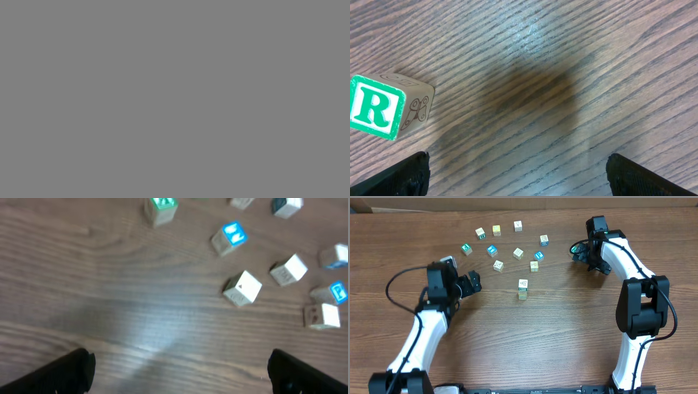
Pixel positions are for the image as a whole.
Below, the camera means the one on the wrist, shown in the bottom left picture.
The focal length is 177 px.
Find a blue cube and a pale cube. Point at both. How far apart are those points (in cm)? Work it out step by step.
Blue cube: pixel (229, 237), depth ≈ 23.1 cm
Pale cube: pixel (243, 287), depth ≈ 21.7 cm
Offset across the image ≈ 6.8 cm
Depth offset = 23.1 - 21.7 = 1.4 cm
Straight-line distance = sqrt(offset across the image^2 + depth offset^2) = sqrt(6.8^2 + 1.4^2) = 6.9 cm
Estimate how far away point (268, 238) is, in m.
0.297
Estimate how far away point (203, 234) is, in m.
0.258
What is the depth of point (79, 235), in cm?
20.5
